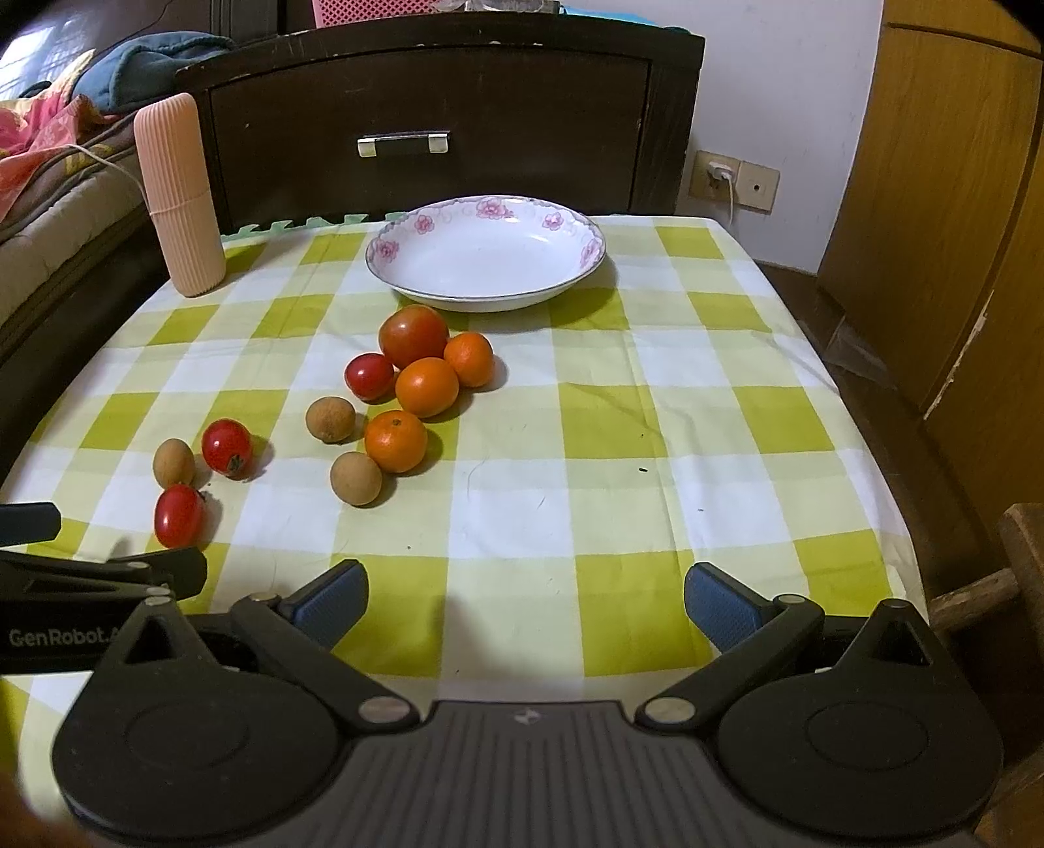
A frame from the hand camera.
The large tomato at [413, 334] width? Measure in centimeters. Probably around 4.2 centimeters.
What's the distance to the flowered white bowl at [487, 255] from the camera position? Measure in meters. That's 0.384 meters.
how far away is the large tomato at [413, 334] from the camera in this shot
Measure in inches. Approximately 10.6 inches.
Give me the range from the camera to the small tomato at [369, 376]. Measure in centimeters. I'd say 26.8 centimeters.
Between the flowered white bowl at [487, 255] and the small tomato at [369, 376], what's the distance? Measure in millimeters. Straight line: 177 millimeters.
